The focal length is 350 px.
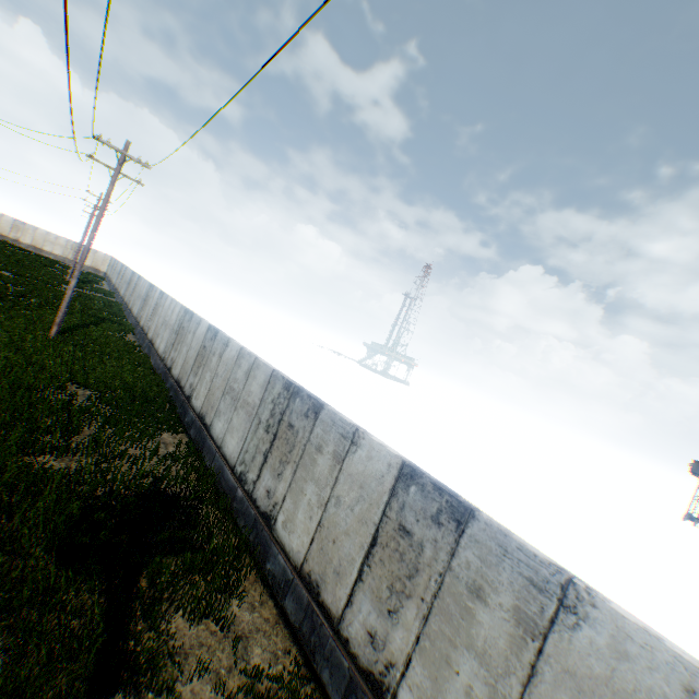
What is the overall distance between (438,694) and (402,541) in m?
1.67

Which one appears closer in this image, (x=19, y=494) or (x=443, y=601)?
(x=443, y=601)

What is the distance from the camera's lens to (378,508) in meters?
5.65

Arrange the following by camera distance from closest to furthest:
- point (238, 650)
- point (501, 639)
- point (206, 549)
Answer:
point (501, 639)
point (238, 650)
point (206, 549)

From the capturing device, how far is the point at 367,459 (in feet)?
20.0

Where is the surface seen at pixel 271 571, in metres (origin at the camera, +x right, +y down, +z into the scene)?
(-1.57, 4.47, 7.03)

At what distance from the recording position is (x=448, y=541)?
4691mm

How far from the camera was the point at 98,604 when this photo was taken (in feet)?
17.1

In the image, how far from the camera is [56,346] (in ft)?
49.9

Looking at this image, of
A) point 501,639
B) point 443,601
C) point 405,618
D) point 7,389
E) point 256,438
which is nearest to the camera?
point 501,639

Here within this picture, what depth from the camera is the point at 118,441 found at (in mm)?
9141

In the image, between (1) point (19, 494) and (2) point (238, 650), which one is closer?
(2) point (238, 650)

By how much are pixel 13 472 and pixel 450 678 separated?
8.16 metres

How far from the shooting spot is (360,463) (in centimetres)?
618

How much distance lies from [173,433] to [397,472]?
362 inches

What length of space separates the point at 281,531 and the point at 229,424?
13.1ft

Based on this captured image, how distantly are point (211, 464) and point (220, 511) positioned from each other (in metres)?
1.92

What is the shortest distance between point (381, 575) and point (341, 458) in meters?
1.99

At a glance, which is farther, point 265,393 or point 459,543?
point 265,393

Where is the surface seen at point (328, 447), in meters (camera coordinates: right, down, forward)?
(-0.42, 1.93, 6.92)

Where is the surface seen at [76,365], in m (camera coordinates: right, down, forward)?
(-10.63, 0.62, 13.63)

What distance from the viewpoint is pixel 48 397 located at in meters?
10.5

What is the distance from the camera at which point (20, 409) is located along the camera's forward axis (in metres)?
9.23
